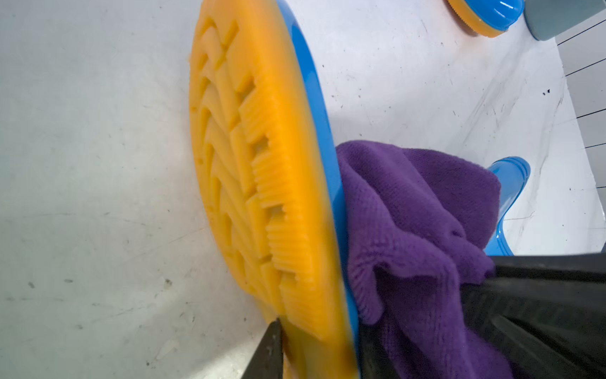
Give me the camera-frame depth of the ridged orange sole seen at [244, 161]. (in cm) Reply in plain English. The distance between the lens and the ridged orange sole seen at [244, 161] is 6.9 cm.
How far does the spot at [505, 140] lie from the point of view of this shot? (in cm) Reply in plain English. The spot at [505, 140] is at a depth of 28.0 cm.
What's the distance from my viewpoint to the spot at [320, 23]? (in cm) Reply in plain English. Along the camera's viewing axis, the spot at [320, 23] is 17.4 cm out.
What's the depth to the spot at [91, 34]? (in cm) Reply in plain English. The camera is separated from the spot at [91, 34] by 11.2 cm.
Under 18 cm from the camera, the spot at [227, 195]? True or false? true
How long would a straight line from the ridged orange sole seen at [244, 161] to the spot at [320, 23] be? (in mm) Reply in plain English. Measured point to point, the ridged orange sole seen at [244, 161] and the spot at [320, 23] are 150 mm apart.
